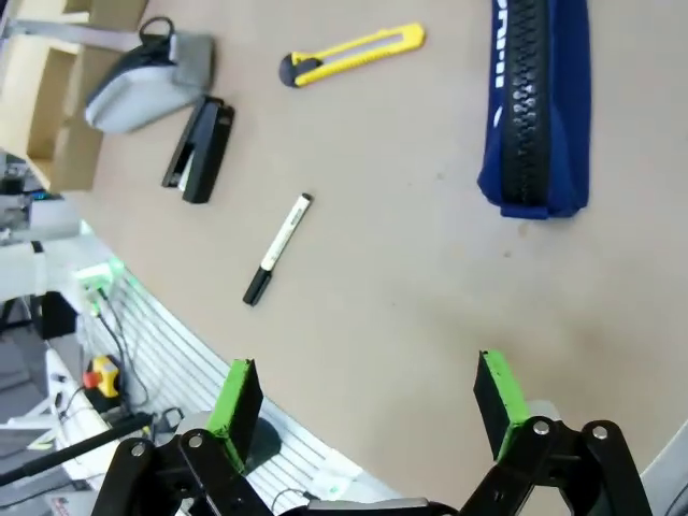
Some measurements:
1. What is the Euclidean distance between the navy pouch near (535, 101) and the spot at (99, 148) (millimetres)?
637
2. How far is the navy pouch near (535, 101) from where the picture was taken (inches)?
7.1
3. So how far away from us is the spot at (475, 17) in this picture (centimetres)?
26.6
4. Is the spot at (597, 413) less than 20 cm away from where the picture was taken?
no
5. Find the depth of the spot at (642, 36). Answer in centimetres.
20.1
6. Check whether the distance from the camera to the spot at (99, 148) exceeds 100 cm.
no
